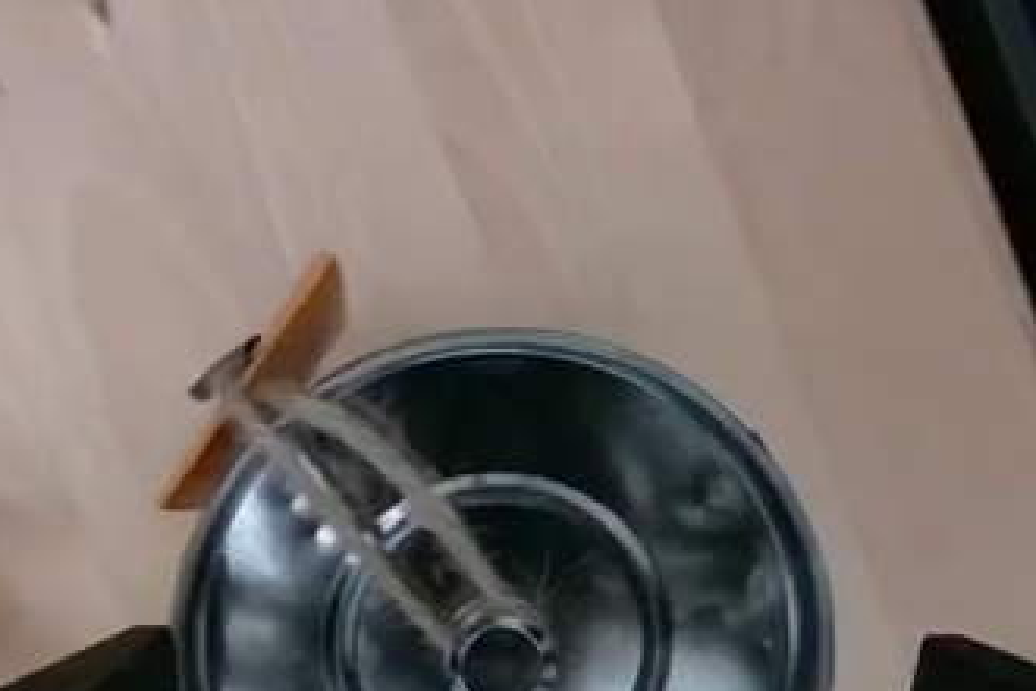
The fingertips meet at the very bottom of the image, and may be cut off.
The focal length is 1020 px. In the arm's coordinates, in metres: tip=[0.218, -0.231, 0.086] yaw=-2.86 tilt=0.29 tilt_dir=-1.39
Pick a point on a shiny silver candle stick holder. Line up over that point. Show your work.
Shiny silver candle stick holder: at (500, 661)
Spot straight below the gripper: (536, 669)
Error right in the image ≈ -0.004 m
Error up in the image ≈ 0.001 m
Image right, in the arm's axes = (cos(yaw), sin(yaw)) = (cos(-2.86), sin(-2.86)) = (-0.961, -0.278)
Image up, in the arm's axes = (-sin(yaw), cos(yaw)) = (0.278, -0.961)
Move = error right × image right + error up × image up = -0.004 × (-0.961, -0.278) + 0.001 × (0.278, -0.961) = (0.004, 0.000) m
Goal = tip + move = (0.218, -0.231) + (0.004, 0.000) = (0.222, -0.231) m
Length of the move = √(0.004² + 0.000²) = 0.004 m
Lined up already (within 0.02 m)? 0.004 < 0.02, so yes
